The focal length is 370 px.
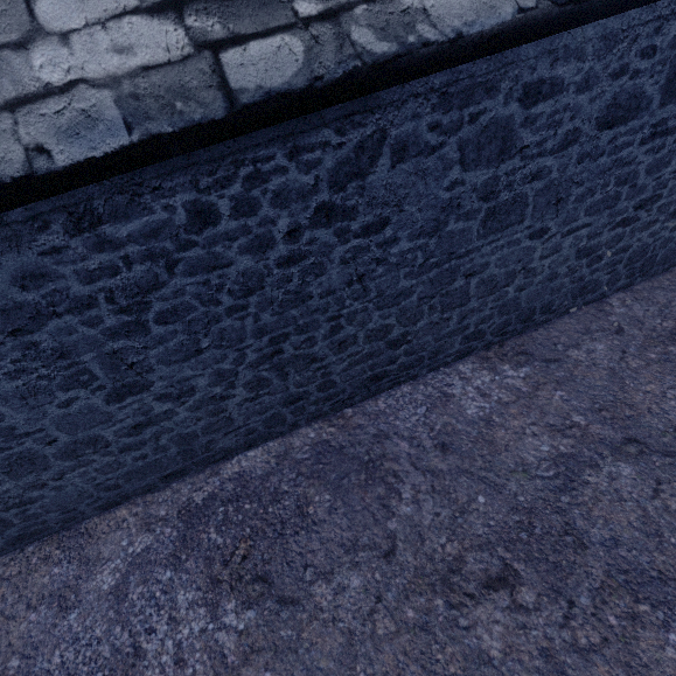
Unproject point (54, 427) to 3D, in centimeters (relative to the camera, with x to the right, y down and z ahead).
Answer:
(-223, 71, 294)

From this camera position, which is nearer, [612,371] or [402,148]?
[402,148]

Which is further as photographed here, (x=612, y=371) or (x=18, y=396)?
(x=612, y=371)

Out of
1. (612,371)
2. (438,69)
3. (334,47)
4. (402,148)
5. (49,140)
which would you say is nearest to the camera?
(49,140)

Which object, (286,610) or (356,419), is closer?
(286,610)

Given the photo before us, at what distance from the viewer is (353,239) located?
9.41ft

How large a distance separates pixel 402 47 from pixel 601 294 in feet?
12.1

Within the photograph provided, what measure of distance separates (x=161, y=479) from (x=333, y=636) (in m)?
2.16

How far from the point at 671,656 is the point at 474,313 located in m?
2.76

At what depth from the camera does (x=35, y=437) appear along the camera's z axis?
9.63ft

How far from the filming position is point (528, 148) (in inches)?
115

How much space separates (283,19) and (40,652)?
471 cm

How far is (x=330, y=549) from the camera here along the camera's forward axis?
2.97 meters

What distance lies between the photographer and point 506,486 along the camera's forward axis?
3040 mm

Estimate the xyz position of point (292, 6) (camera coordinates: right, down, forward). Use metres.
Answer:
(-0.25, -1.82, 2.10)

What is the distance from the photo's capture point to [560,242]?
3623mm

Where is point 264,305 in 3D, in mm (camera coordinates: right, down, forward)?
(-575, -252, 2937)

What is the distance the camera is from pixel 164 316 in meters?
2.72

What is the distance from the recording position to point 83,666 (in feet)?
8.94

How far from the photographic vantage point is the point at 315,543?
3.02 m

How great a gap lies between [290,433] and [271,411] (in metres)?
0.42

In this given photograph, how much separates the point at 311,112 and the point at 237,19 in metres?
0.60

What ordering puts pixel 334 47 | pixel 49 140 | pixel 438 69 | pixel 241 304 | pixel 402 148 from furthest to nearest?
pixel 241 304 → pixel 402 148 → pixel 438 69 → pixel 334 47 → pixel 49 140
